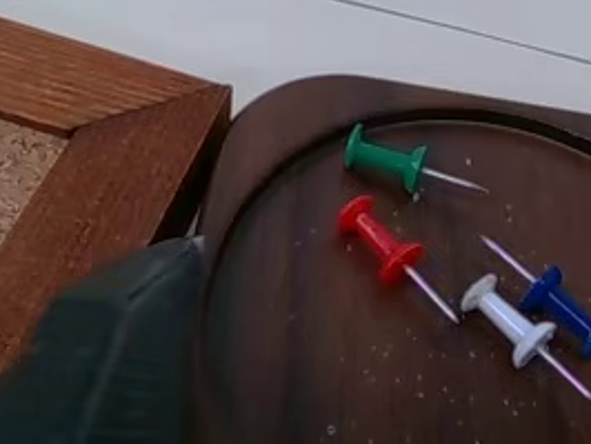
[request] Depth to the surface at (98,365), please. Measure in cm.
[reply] about 7.2 cm
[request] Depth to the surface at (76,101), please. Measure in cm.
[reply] about 14.6 cm
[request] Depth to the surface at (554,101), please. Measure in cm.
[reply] about 18.1 cm
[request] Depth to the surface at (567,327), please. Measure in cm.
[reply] about 13.5 cm
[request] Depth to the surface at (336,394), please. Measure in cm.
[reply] about 12.7 cm
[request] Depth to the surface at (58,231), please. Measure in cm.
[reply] about 13.1 cm
